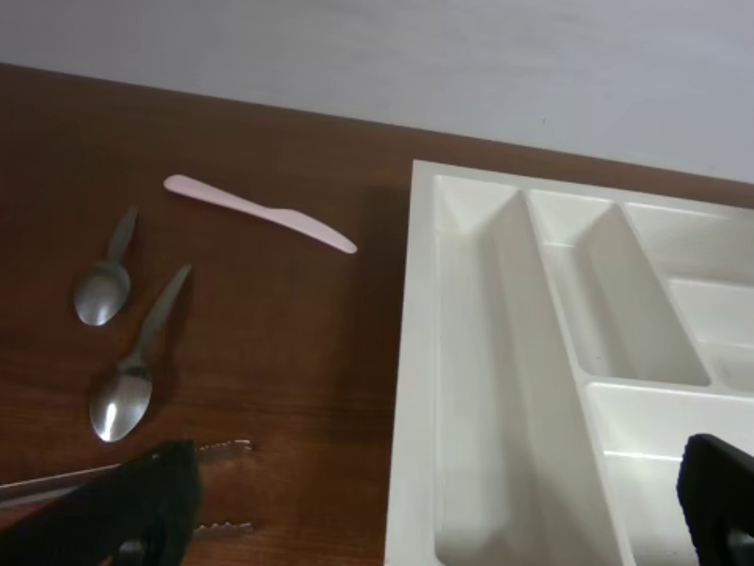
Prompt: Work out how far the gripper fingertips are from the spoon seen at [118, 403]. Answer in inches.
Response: roughly 8.9 inches

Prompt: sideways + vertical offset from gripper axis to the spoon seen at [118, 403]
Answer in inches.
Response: left by 6.3 inches, down by 3.6 inches

